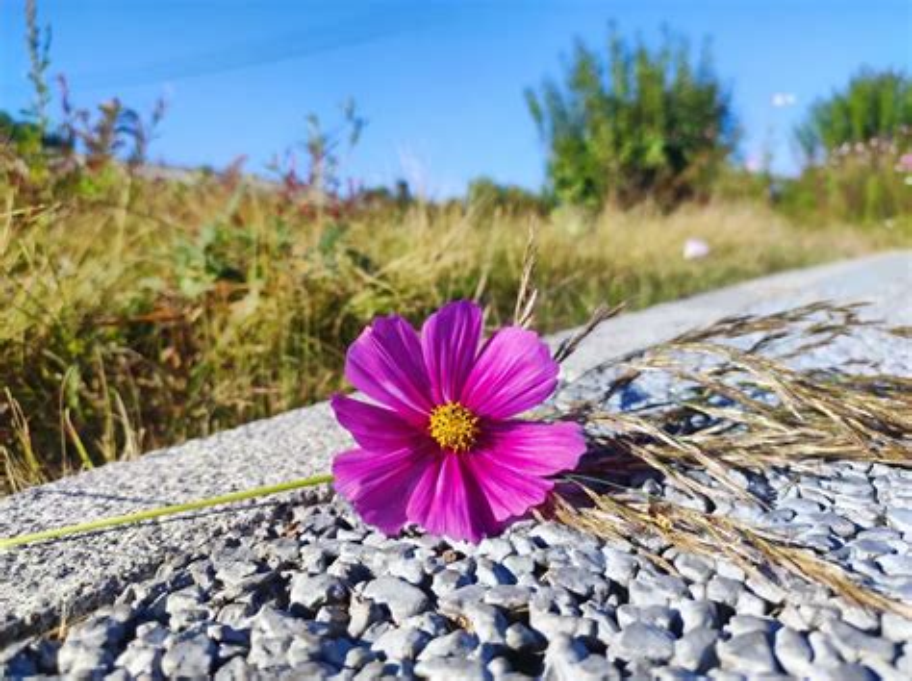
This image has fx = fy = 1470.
<question>How much is the distance from the gray pebble located at (x=397, y=597) to the pink cosmos flower located at (x=449, y=426) in millimeters? Tell me briefly.</question>
<answer>Close to 61 millimetres.</answer>
<question>does the gray pebble located at (x=397, y=597) exceed 600 millimetres in distance from the camera</question>
<answer>nope</answer>
<question>depth from camera for the pink cosmos flower
(in millimeters) Tell me briefly.</question>
<answer>Around 417 millimetres.</answer>
<question>i need the depth for the spot at (x=437, y=439)
(in millimeters) Tell me briefly.</question>
<answer>Depth: 418 millimetres.</answer>
<question>What's the range from the camera to the spot at (x=131, y=560) in millimeters? Answer in a sentence.</question>
<answer>That's 393 millimetres.</answer>
<question>Roughly how far is the spot at (x=131, y=560) from the spot at (x=437, y=439) in the actual scene in millimeters? Answer in a sentence.</question>
<answer>I get 91 millimetres.</answer>
